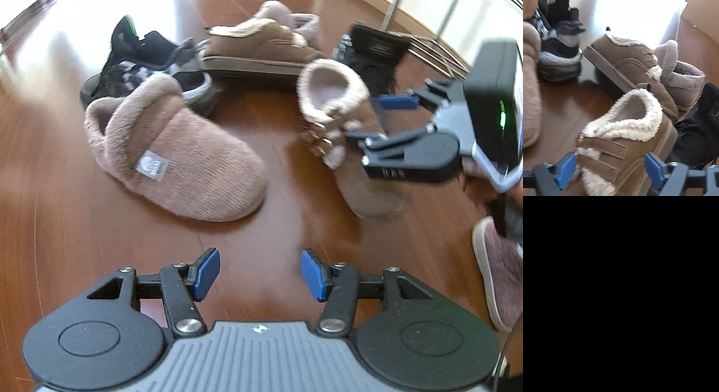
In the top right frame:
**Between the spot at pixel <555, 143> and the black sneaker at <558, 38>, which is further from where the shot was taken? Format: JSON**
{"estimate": "black sneaker at <558, 38>"}

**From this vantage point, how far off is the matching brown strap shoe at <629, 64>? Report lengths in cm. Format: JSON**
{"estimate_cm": 31.6}

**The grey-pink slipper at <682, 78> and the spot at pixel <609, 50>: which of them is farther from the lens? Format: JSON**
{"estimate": "grey-pink slipper at <682, 78>"}

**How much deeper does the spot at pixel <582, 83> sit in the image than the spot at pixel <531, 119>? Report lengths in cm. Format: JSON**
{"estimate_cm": 14.8}

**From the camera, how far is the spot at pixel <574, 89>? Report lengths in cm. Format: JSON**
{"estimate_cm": 34.4}

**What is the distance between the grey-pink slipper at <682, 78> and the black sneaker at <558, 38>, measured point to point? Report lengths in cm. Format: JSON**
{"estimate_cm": 27.6}

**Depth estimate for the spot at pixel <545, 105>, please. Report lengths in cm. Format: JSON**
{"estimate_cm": 28.9}

